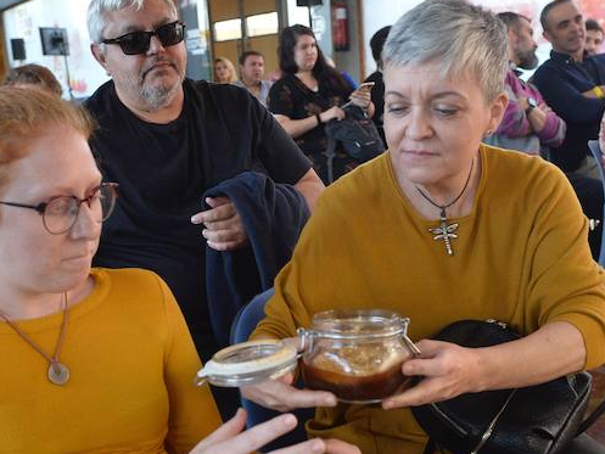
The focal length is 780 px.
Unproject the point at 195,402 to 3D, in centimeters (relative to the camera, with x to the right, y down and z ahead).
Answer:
(-18, 30, 131)

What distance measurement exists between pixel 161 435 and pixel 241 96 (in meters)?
1.29

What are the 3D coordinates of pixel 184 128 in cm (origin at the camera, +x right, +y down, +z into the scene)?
(-34, -28, 223)

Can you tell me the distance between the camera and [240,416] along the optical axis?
0.96m

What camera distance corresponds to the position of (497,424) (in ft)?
4.11

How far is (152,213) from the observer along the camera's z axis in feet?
6.96

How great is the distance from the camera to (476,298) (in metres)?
1.46

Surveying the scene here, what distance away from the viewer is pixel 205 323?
2137 millimetres

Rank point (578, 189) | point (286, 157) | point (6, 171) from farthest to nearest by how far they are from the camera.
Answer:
point (578, 189) → point (286, 157) → point (6, 171)

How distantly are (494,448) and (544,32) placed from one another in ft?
13.9

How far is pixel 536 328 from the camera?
147cm

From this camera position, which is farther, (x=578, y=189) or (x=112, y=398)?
(x=578, y=189)

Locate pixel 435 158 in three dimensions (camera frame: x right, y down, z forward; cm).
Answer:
(24, -12, 142)

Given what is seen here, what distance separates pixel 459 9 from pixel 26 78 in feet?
9.58

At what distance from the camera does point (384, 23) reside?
9167 mm

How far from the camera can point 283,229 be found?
1808 millimetres

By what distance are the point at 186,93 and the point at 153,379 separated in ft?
4.12

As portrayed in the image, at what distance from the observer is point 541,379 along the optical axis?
130cm

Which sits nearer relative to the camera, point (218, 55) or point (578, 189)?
point (578, 189)

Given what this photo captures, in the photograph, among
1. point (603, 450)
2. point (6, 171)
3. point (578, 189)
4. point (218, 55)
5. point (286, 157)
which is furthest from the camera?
point (218, 55)

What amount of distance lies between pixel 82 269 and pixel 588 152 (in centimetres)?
416

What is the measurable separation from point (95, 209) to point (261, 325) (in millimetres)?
415

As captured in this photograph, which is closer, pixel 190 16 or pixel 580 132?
pixel 580 132
